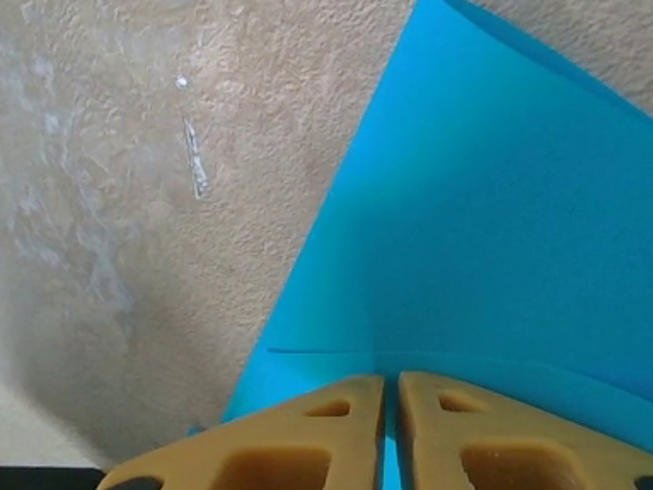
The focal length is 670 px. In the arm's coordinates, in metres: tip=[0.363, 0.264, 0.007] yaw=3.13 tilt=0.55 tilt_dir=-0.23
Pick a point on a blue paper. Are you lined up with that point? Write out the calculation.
Blue paper: pixel (520, 238)
Spot straight below the gripper: (401, 400)
Gap right in the image ≈ 0.018 m
Gap up in the image ≈ 0.031 m
Image right, in the arm's axes = (cos(yaw), sin(yaw)) = (cos(3.13), sin(3.13)) = (-1.000, 0.012)
Image up, in the arm's axes = (-sin(yaw), cos(yaw)) = (-0.012, -1.000)
Move = gap right × image right + gap up × image up = 0.018 × (-1.000, 0.012) + 0.031 × (-0.012, -1.000) = (-0.018, -0.031) m
Target = tip + move = (0.363, 0.264) + (-0.018, -0.031) = (0.345, 0.233) m
Distance to move = √((-0.018)² + (-0.031)²) = 0.036 m
Lined up (within 0.02 m)? 0.036 ≥ 0.02, so no
